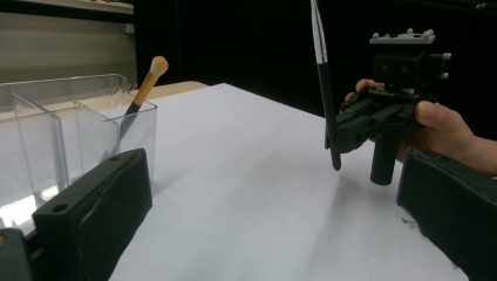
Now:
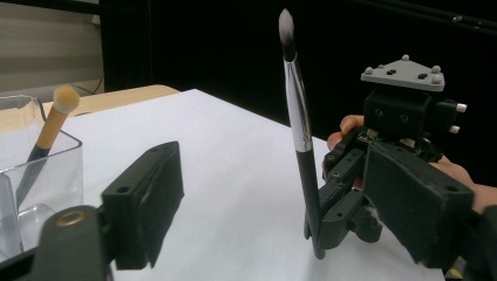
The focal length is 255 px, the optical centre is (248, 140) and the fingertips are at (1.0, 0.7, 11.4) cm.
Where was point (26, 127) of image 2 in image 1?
[115, 107]
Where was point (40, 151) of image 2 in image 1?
[135, 107]
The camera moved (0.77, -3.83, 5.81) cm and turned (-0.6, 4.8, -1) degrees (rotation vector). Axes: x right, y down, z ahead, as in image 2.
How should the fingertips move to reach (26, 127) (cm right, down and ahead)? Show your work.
Match in image 1: (115, 107)
Lens distortion: small
Without the rotation = (115, 107) rotated by (0.6, -4.8, 1) degrees = (87, 100)
Shift in x = 87 - 26 = 61 px
Pixels from centre = 87 - 248 = -161 px
Depth = (focal length * move right - pixels from centre * move ahead) / shift = (255 * 0.77 - (-161) * 5.81) / 61 = (196.35 - (-935.41)) / 61 = 1131.76 / 61 = 18.6 cm
Right of the camera ~ -16.4 cm
Down from the camera ~ -1.0 cm
Offset = (right, down, depth) - fingertips = (-16.4, -1.0, 18.6) - (1.0, 0.7, 11.4) = (-17.4, -1.7, 7.2) cm
Would closing now pinch that exact spot? no
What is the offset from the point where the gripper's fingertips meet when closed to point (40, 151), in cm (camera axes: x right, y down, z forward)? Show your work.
Match in image 1: (135, 107)
Lens distortion: small
Without the rotation = (135, 107) rotated by (0.6, -4.8, 1) degrees = (109, 101)
Shift in x = 109 - 40 = 69 px
Pixels from centre = 109 - 248 = -139 px
Depth = (focal length * move right - pixels from centre * move ahead) / shift = (255 * 0.77 - (-139) * 5.81) / 69 = (196.35 - (-807.59)) / 69 = 1003.94 / 69 = 14.5 cm
Right of the camera ~ -12.0 cm
Down from the camera ~ 0.6 cm
Offset = (right, down, depth) - fingertips = (-12.0, 0.6, 14.5) - (1.0, 0.7, 11.4) = (-13.0, -0.1, 3.1) cm
Would closing now pinch that exact spot? no
